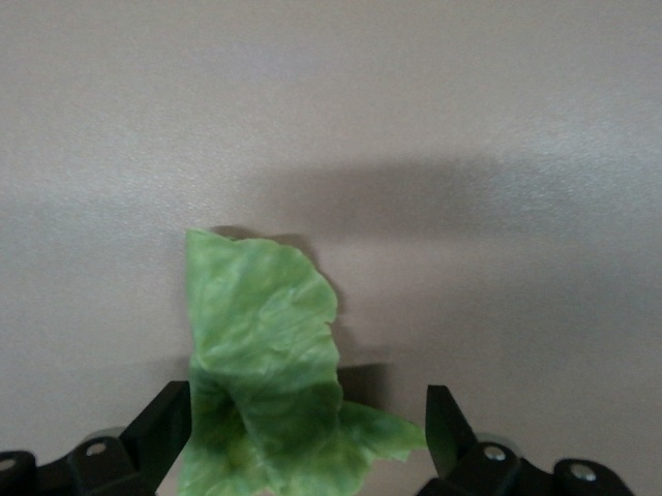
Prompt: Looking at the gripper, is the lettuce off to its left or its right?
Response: left

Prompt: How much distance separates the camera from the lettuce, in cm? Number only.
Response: 14.8

